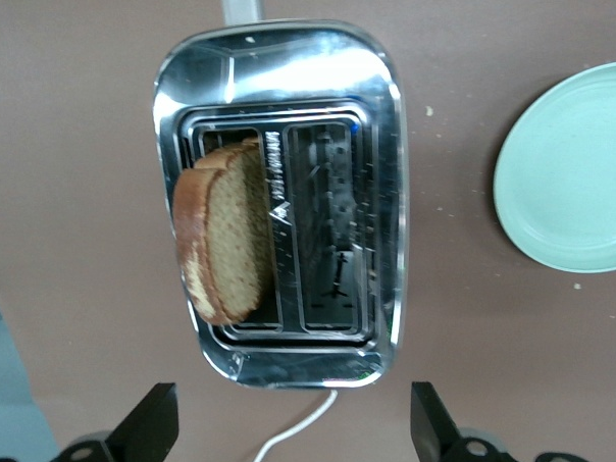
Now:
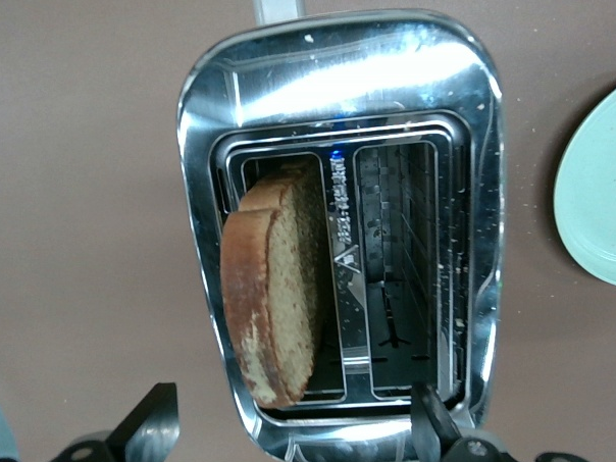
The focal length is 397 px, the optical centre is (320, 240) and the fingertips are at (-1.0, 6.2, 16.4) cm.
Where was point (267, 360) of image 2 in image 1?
[205, 279]
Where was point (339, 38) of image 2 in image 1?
[272, 40]
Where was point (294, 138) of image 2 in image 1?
[241, 116]
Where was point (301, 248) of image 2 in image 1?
[250, 205]
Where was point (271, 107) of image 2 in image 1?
[222, 91]
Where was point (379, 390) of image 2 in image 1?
[310, 326]
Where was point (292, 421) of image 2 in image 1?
[238, 347]
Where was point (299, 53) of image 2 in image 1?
[242, 50]
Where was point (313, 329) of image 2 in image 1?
[261, 274]
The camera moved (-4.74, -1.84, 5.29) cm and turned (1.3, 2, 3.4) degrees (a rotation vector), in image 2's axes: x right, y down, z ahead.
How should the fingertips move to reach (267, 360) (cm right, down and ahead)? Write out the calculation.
Same point in image 1: (205, 279)
Lens distortion: small
Corrected for the turn = (205, 279) rotated by (-1.3, -2, -3.4) degrees = (192, 296)
Parallax in x = 192 − 267 = -75 px
Pixels from centre = 192 − 320 = -128 px
Depth = (focal length × move right − pixels from centre × move ahead) ÷ parallax = (397 × (-4.74) − (-128) × 5.29) ÷ (-75) = (-1881.78 − (-677.12)) ÷ (-75) = -1204.66 ÷ (-75) = 16.1 cm
Right of the camera = (x − centre x) × depth ÷ focal length = (267 − 320) × 16.1 ÷ 397 = -2.1 cm
Down from the camera = (y − centre y) × depth ÷ focal length = (360 − 240) × 16.1 ÷ 397 = 4.9 cm
Offset = (right, down, depth) − fingertips = (-2.1, 4.9, 16.1) − (-1.0, 6.2, 16.4) = (-1.1, -1.3, -0.3) cm
Would the fingertips close on that exact spot? maybe
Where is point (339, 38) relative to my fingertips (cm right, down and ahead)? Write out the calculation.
Same point in image 1: (272, 40)
Lens distortion: small
Corrected for the turn = (272, 40) rotated by (-1.3, -2, -3.4) degrees = (247, 54)
Parallax in x = 247 − 339 = -92 px
Pixels from centre = 247 − 320 = -73 px
Depth = (focal length × move right − pixels from centre × move ahead) ÷ parallax = (397 × (-4.74) − (-73) × 5.29) ÷ (-92) = (-1881.78 − (-386.17)) ÷ (-92) = -1495.61 ÷ (-92) = 16.3 cm
Right of the camera = (x − centre x) × depth ÷ focal length = (339 − 320) × 16.3 ÷ 397 = 0.8 cm
Down from the camera = (y − centre y) × depth ÷ focal length = (38 − 240) × 16.3 ÷ 397 = -8.3 cm
Offset = (right, down, depth) − fingertips = (0.8, -8.3, 16.3) − (-1.0, 6.2, 16.4) = (1.8, -14.5, -0.1) cm
Would the fingertips close on that exact spot? no
